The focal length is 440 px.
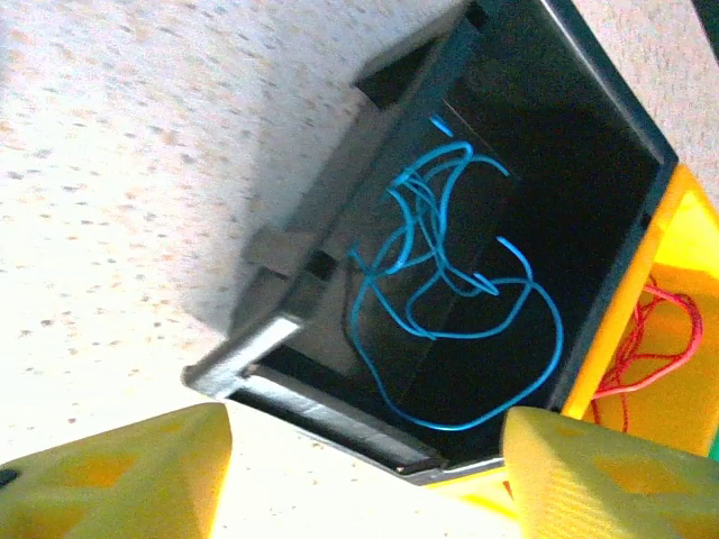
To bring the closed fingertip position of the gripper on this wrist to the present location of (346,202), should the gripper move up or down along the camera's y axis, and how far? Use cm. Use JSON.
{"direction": "up", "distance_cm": 5.2}

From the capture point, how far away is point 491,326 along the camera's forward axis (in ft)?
0.679

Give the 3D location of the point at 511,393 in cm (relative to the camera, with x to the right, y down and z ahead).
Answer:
(6.3, 5.2, 18.0)

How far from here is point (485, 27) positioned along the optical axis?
0.134 meters

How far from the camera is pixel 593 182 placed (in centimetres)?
20.7

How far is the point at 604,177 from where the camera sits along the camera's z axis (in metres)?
0.202

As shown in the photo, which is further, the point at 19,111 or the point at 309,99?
the point at 309,99

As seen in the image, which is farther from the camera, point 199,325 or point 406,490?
point 406,490

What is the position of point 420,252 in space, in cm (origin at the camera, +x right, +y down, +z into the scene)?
(3.1, -0.8, 22.1)

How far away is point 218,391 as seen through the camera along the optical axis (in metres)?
0.150

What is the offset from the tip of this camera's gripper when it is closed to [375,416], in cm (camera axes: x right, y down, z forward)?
(0.5, 2.4, 8.0)

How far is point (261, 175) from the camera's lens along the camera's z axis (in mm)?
185

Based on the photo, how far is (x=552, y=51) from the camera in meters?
0.157

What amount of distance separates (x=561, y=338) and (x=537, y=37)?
0.112 meters

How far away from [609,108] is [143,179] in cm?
18.1

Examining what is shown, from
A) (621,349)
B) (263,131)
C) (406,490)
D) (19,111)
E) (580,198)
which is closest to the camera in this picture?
(19,111)

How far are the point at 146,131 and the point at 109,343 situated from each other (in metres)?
0.082

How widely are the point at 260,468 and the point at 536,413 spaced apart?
6.03 inches

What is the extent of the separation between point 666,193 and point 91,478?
0.716 ft

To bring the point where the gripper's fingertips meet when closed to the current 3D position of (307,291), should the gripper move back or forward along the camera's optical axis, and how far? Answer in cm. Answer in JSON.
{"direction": "forward", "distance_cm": 2.4}

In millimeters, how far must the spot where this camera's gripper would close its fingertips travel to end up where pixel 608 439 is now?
46

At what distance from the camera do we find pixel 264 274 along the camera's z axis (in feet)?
0.583

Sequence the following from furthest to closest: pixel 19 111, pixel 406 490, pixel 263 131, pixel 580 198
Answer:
pixel 406 490 → pixel 580 198 → pixel 263 131 → pixel 19 111

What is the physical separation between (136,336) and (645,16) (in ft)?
1.172

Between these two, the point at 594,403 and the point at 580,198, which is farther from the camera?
the point at 594,403

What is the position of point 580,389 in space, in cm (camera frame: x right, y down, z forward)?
(8.7, 4.7, 17.1)

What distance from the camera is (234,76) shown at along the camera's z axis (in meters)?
0.176
